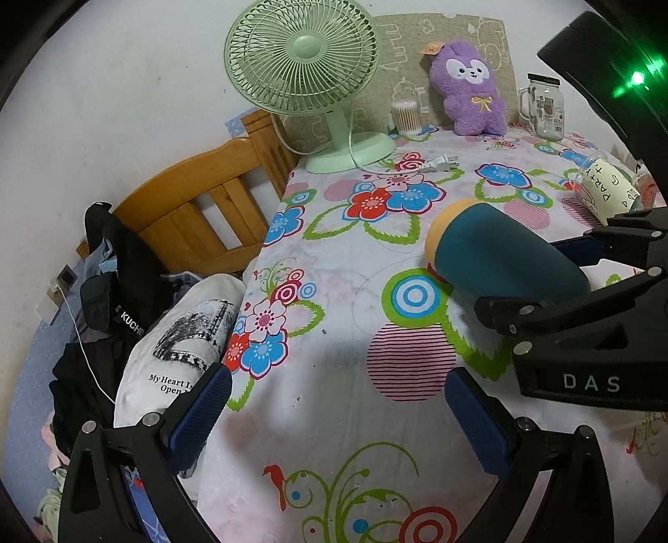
### Tell me by how much point <444, 454> is farther from the camera than point <464, 403>. (in mm) Answer in JSON.
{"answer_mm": 22}

### Tell me by how much point <311, 206> is farther from the camera than point <366, 375>. (in mm) Answer in JSON.
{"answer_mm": 177}

### Tell me by how much point <408, 372> is farther from the camera than point <519, 346>. (in mm) Answer in JSON.
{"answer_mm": 79}

### What is the direct line distance between point <444, 454> and point <366, 375> (mm)? Answer in JSON.
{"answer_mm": 71}

### How far would I have to move to get from point <302, 329> to point <311, 206> in a straight line (mm)? Answer in JSON.
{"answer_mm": 198}

### In the actual world, point <519, 346> is how far from point <464, 403> (mm)? Answer in JSON.
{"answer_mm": 33}

